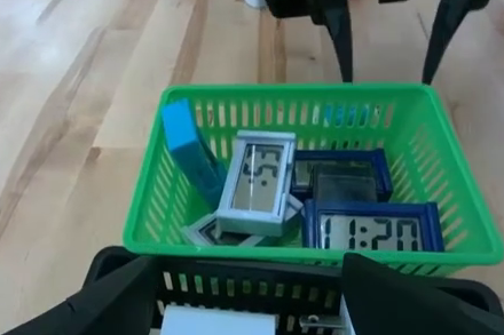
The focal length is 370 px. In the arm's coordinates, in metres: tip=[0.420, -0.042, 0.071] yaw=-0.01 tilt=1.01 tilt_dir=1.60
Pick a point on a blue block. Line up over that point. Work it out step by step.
Blue block: at (205, 172)
Going straight down, the gripper lands at: (251, 326)
Gap right in the picture ≈ -0.020 m
Gap up in the picture ≈ 0.084 m
Picture right, in the arm's axes = (cos(yaw), sin(yaw)) = (cos(-0.01), sin(-0.01)) = (1.000, -0.010)
Picture up, in the arm's axes = (-sin(yaw), cos(yaw)) = (0.010, 1.000)
Move = gap right × picture right + gap up × picture up = -0.020 × (1.000, -0.010) + 0.084 × (0.010, 1.000) = (-0.019, 0.084) m
Goal = tip + move = (0.420, -0.042) + (-0.019, 0.084) = (0.401, 0.042) m
Distance to move = √((-0.019)² + 0.084²) = 0.086 m
Lined up before moving (within 0.02 m)? 0.086 ≥ 0.02, so no
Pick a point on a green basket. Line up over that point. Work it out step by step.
Green basket: at (360, 116)
Going straight down, the gripper lands at: (251, 326)
Gap right in the picture ≈ 0.071 m
Gap up in the picture ≈ 0.125 m
Picture right, in the arm's axes = (cos(yaw), sin(yaw)) = (cos(-0.01), sin(-0.01)) = (1.000, -0.010)
Picture up, in the arm's axes = (-sin(yaw), cos(yaw)) = (0.010, 1.000)
Move = gap right × picture right + gap up × picture up = 0.071 × (1.000, -0.010) + 0.125 × (0.010, 1.000) = (0.072, 0.124) m
Goal = tip + move = (0.420, -0.042) + (0.072, 0.124) = (0.492, 0.082) m
Distance to move = √(0.072² + 0.124²) = 0.143 m
Lined up before moving (within 0.02 m)? 0.143 ≥ 0.02, so no
